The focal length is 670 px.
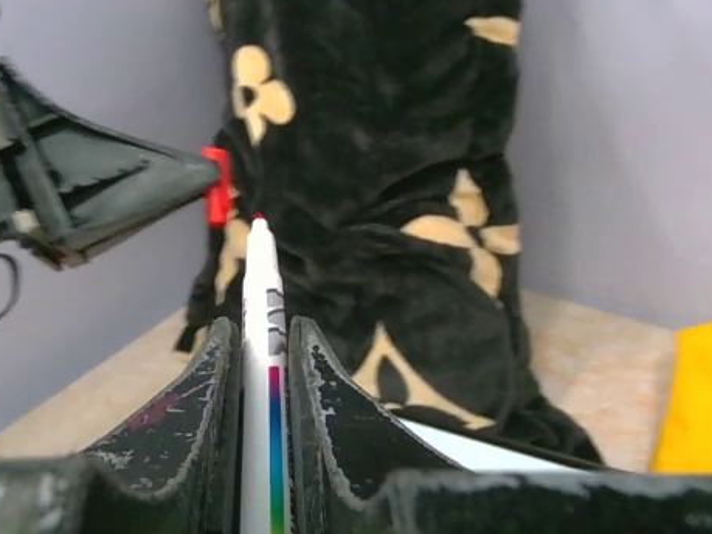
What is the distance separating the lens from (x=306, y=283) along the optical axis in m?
0.607

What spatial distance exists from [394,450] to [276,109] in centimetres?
57.5

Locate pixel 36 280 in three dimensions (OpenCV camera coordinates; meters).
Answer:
(-0.379, 0.016, 0.762)

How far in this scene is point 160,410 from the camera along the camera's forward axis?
0.089 m

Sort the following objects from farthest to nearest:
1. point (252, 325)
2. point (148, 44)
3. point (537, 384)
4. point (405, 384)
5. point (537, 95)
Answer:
point (148, 44) > point (537, 95) > point (537, 384) > point (405, 384) > point (252, 325)

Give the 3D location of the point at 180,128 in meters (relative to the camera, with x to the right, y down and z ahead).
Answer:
(-0.231, -0.182, 0.858)

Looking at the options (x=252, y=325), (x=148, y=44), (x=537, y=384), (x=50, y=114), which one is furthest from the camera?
(x=148, y=44)

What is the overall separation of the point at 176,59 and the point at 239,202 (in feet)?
0.870

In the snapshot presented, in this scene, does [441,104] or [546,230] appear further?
[546,230]

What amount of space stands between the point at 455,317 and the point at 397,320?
54 mm

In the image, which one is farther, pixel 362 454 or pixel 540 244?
pixel 540 244

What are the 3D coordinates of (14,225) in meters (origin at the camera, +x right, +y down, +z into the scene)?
(-0.154, -0.018, 0.288)

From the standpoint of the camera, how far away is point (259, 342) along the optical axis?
124mm

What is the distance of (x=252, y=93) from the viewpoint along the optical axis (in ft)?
2.095

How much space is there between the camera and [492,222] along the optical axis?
0.658m

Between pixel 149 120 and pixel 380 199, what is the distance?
36.9cm

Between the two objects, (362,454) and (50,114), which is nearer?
(362,454)

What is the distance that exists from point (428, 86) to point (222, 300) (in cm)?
30.9

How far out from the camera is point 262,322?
0.135m

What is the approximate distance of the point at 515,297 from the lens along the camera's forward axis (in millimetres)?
683

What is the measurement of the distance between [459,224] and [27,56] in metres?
0.487

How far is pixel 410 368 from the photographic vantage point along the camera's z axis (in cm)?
61.6

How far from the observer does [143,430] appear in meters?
0.081
